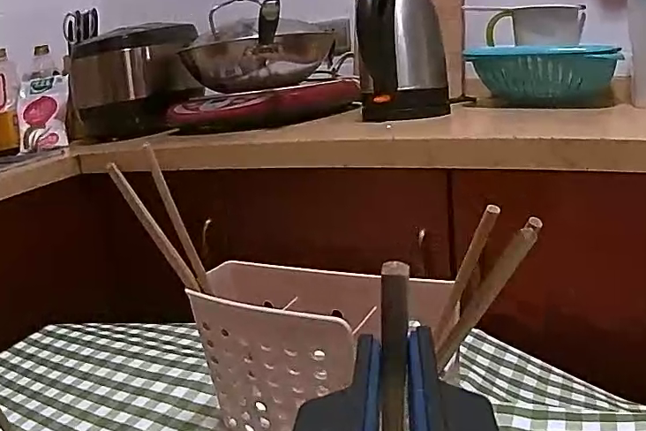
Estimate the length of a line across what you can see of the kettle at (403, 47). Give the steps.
True size: about 14.1 cm
Endpoints: (356, 53), (442, 43)
Apparent size = sqrt((442 - 356)^2 + (53 - 43)^2) = 87 px
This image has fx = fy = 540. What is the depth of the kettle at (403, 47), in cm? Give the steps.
Depth = focal length * true size / apparent size = 540 * 14.1 / 87 = 87.5 cm
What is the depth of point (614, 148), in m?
0.577
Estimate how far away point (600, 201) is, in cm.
61.7
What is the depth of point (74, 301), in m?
0.927
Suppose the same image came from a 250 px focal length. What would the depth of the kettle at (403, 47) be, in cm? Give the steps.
Depth = focal length * true size / apparent size = 250 * 14.1 / 87 = 40.5 cm
